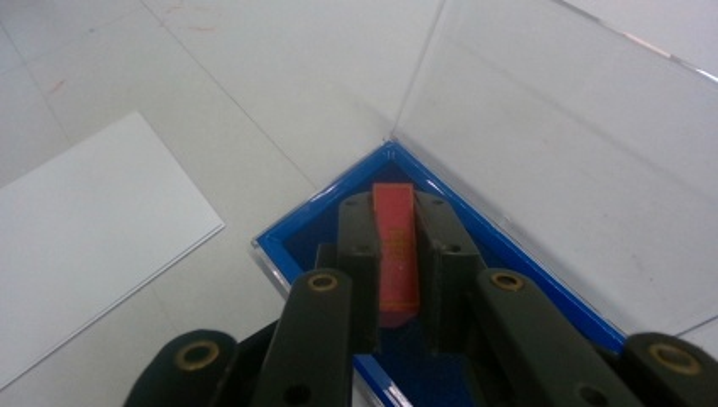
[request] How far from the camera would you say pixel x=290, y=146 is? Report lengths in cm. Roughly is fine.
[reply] Roughly 21 cm
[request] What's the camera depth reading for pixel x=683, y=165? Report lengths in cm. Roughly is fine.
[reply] Roughly 19 cm
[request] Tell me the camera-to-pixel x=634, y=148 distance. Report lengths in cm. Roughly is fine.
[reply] Roughly 19 cm
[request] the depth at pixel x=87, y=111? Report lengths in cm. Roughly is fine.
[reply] Roughly 23 cm
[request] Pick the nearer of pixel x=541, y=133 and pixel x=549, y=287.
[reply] Pixel x=549, y=287
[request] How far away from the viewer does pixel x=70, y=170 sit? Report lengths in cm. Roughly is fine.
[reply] Roughly 21 cm
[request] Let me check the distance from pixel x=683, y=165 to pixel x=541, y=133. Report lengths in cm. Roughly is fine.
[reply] Roughly 7 cm
